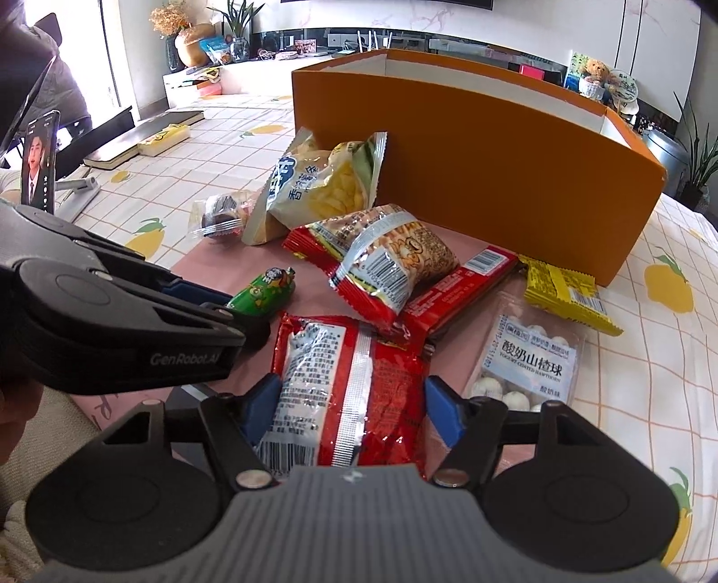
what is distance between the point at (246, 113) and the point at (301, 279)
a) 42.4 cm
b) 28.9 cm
a) 42.4 cm

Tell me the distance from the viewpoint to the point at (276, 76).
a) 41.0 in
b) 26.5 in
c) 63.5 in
c) 63.5 in

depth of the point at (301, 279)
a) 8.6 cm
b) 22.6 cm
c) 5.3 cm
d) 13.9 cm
b) 22.6 cm

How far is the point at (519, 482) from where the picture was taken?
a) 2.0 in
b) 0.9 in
a) 2.0 in

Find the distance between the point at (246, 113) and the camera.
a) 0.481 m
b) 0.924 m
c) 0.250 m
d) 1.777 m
a) 0.481 m

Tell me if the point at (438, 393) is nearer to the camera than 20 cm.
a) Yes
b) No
a) Yes

